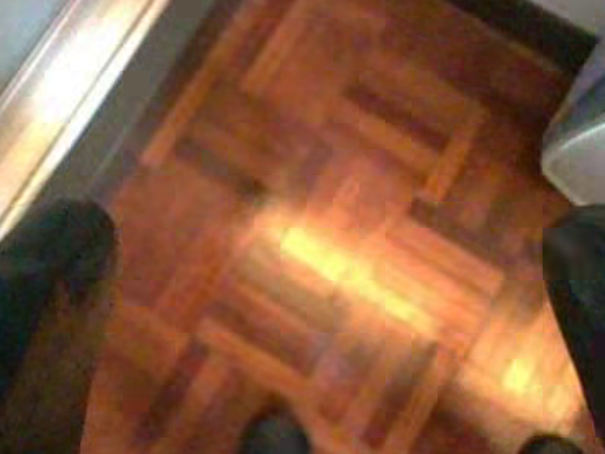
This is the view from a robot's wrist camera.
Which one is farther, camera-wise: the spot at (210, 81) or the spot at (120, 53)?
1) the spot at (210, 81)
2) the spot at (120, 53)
1) the spot at (210, 81)
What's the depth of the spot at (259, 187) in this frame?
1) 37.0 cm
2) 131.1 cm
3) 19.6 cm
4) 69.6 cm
4) 69.6 cm
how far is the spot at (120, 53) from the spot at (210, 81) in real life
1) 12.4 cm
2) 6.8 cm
1) 12.4 cm
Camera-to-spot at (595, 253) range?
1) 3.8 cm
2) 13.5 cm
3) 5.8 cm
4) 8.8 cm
4) 8.8 cm
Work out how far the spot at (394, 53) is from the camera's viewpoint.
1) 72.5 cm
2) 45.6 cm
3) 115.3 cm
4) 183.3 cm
1) 72.5 cm
